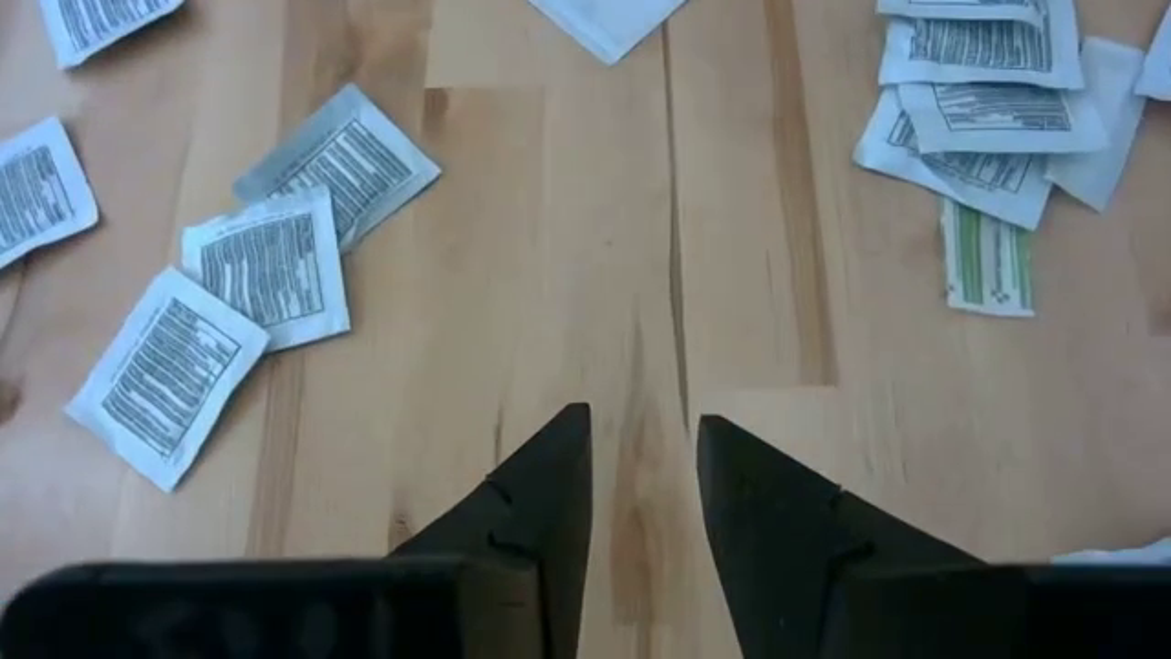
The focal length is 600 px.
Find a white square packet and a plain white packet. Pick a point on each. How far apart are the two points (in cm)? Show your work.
White square packet: pixel (185, 350), depth ≈ 18.8 cm
Plain white packet: pixel (262, 257), depth ≈ 19.3 cm
Difference across the image ≈ 3.8 cm
Depth difference = 19.3 - 18.8 = 0.5 cm
Straight-line distance = √(difference across the image² + depth difference²) = √(3.8² + 0.5²) = 3.8 cm
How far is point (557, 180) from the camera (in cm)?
19.5
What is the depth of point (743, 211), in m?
0.186
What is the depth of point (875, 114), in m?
0.189
